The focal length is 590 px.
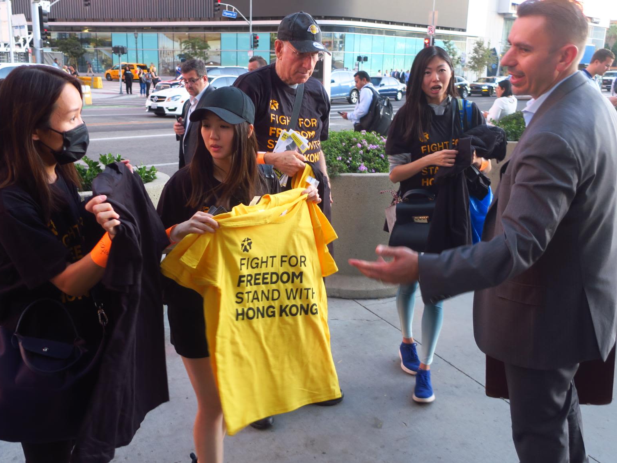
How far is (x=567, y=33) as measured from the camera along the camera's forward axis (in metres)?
2.10

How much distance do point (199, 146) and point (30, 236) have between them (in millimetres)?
1007

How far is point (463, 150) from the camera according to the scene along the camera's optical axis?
11.2 ft

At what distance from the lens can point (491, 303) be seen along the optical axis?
7.70 feet

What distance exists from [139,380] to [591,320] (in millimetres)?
1678

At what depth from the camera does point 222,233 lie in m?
2.30

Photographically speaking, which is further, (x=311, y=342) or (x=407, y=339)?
(x=407, y=339)

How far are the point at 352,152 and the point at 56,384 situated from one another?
423cm

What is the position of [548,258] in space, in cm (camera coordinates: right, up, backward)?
(86, -10, -217)

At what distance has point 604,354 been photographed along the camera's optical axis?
2269 mm

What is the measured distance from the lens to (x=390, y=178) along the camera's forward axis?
12.6ft

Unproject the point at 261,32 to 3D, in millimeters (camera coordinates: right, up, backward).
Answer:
(-4671, 19703, -58530)

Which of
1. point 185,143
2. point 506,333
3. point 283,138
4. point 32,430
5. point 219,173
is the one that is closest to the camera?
point 32,430

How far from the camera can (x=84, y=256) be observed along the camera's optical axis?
198cm

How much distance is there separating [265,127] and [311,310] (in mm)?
1454

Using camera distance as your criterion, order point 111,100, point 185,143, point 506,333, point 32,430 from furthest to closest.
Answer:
point 111,100 > point 185,143 > point 506,333 > point 32,430

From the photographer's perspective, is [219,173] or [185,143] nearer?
[219,173]

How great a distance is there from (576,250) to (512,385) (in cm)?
60

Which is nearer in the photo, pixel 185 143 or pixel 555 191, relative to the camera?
pixel 555 191

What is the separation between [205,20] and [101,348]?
6364 cm

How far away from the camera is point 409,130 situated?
146 inches

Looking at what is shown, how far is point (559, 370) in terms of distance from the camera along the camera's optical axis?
7.44ft

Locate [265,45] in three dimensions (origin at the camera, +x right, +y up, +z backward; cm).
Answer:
(-419, 1819, -5790)
